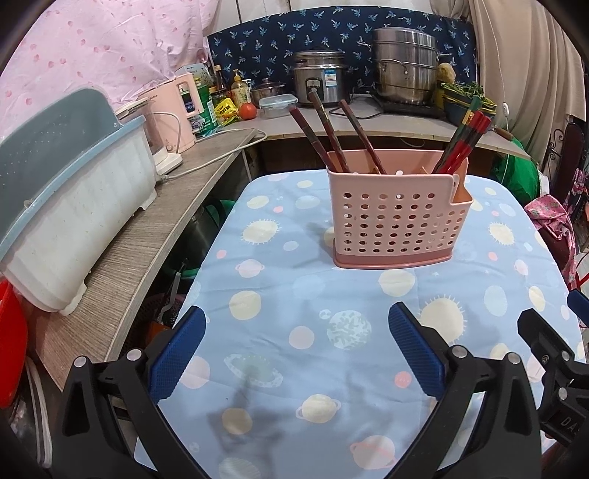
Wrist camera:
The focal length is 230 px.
- Is it more than 40cm from the camera to the basket near (396, 221)?
- nope
- what is distance of pixel (186, 96) to the camera
- 58.9cm
- Distance of pixel (130, 100) from the lens?
- 50.2cm
- Checking: how far is pixel (409, 204) from my camera right now?
- 22.0cm
- Could you estimate how far pixel (117, 241) is from the camera?
- 33.0cm
- From this vantage point, how far off is pixel (309, 264)?
- 32.2cm
- depth from camera for pixel (418, 170)
- 25.2cm
